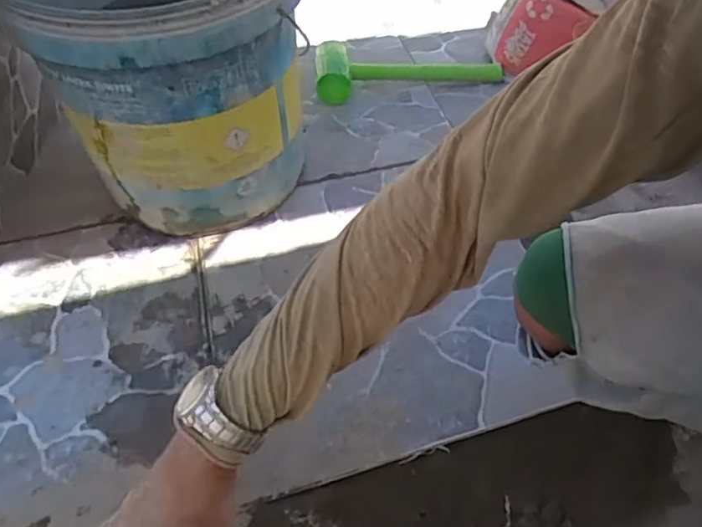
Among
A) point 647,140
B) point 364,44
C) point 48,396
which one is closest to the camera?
point 647,140

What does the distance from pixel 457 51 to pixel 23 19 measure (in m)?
0.697

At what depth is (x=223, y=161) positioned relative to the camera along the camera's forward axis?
668 mm

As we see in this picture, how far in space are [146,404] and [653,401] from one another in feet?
1.628

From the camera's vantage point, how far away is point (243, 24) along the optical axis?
54.9cm

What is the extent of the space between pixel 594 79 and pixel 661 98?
1.49 inches

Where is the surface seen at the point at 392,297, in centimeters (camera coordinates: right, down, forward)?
(2.9, 2.2, 39.1)

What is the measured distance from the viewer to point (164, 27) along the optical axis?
0.519 meters

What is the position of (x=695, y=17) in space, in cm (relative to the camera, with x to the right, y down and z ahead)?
(14.6, -10.4, 22.3)

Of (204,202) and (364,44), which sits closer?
(204,202)

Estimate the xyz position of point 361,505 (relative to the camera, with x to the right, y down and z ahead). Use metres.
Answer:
(0.012, 0.229, 0.572)

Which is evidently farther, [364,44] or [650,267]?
[364,44]

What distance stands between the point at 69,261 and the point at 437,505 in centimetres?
52.1

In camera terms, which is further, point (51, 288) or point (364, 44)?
point (364, 44)

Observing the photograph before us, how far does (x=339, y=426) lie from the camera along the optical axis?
610mm

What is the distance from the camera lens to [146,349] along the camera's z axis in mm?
673

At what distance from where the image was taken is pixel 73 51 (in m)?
0.529

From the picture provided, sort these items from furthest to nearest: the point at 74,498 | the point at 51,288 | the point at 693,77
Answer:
1. the point at 51,288
2. the point at 74,498
3. the point at 693,77

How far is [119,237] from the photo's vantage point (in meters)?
0.767

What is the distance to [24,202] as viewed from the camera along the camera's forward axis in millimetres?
795

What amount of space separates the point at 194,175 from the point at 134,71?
0.145 metres

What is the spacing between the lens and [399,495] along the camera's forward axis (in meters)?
0.577

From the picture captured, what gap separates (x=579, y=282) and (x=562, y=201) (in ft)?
0.526
